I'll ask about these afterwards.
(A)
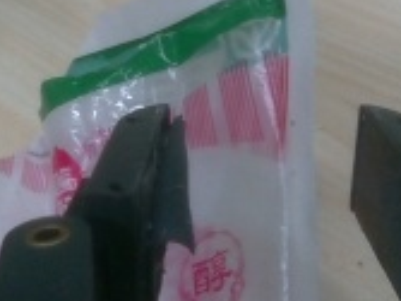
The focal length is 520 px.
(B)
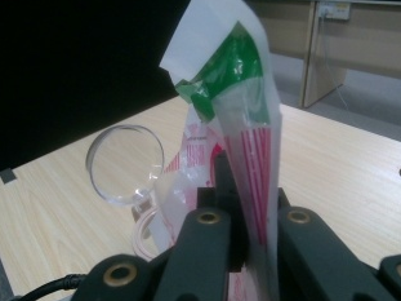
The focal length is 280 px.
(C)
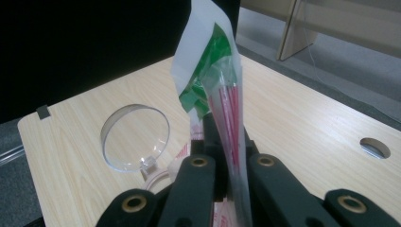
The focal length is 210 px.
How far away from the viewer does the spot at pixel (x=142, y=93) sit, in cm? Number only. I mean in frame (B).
112.3
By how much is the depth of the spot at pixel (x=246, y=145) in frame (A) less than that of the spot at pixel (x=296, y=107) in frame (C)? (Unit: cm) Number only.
35.7
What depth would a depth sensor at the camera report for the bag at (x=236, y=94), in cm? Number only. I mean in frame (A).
12.3
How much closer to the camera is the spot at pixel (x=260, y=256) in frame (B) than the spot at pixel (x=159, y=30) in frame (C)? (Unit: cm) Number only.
75.4
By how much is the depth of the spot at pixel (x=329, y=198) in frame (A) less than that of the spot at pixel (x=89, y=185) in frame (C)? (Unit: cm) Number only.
18.4
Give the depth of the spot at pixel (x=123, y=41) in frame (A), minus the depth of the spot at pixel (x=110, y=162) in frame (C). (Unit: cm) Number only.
-6.0
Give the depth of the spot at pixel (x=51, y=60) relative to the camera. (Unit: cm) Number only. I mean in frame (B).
90.6
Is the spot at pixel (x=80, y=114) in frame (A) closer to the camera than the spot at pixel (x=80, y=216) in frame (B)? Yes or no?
Yes.
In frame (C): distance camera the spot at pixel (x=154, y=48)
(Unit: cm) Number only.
85.3
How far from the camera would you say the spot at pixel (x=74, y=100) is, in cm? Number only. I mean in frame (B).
99.1
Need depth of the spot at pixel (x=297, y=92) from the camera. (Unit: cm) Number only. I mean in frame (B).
188.8
